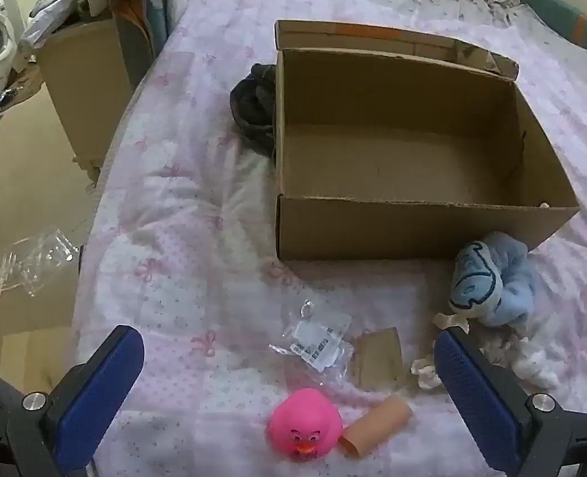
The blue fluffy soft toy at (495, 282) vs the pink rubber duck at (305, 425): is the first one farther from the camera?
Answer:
yes
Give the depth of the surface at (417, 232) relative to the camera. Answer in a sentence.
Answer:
The surface at (417, 232) sits about 25.8 centimeters away.
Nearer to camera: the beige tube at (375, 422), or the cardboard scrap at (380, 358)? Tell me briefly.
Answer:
The beige tube.
